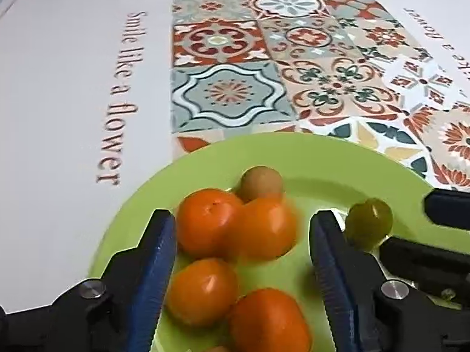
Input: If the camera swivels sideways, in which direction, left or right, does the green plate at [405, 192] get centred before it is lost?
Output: right
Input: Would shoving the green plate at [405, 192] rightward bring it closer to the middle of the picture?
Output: no
